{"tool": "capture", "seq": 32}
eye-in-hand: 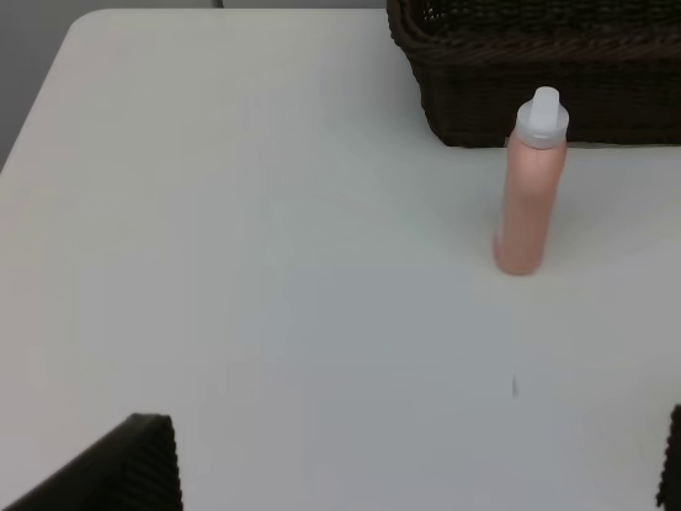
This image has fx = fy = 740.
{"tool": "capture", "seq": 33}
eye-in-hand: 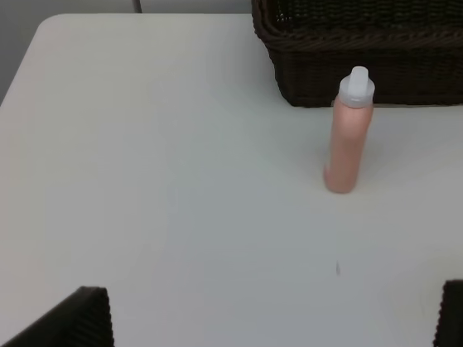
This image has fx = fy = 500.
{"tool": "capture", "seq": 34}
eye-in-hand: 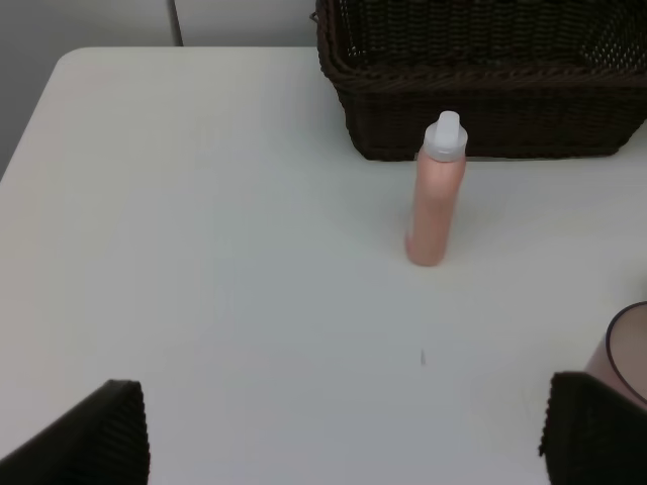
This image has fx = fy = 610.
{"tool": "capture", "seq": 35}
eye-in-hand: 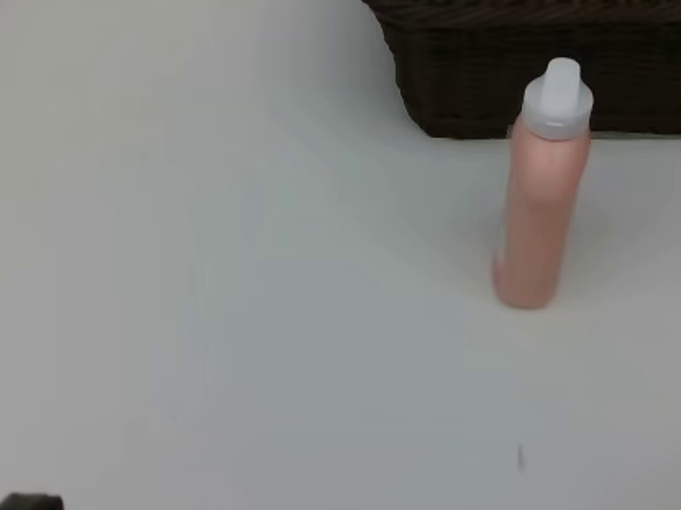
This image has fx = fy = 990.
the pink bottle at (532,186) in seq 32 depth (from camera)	40.8 centimeters
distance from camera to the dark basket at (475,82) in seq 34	45.9 centimeters
